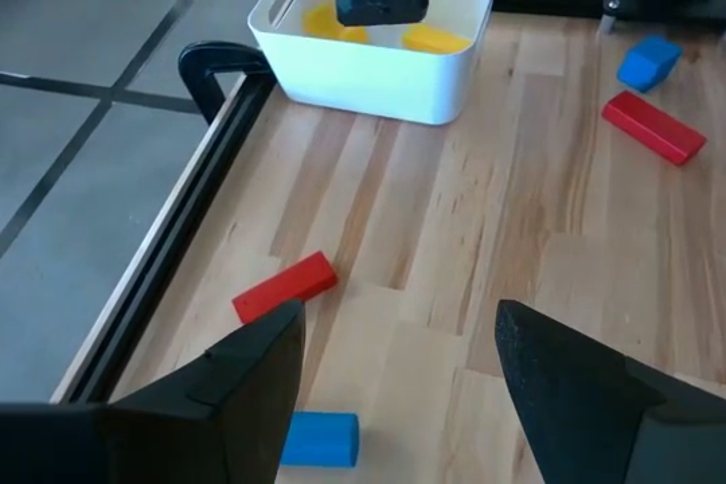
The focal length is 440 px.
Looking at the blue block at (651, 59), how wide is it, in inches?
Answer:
roughly 1.6in
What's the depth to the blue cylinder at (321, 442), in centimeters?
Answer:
Roughly 25.3cm from the viewpoint.
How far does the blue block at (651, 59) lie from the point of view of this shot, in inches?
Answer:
14.3in, roughly.
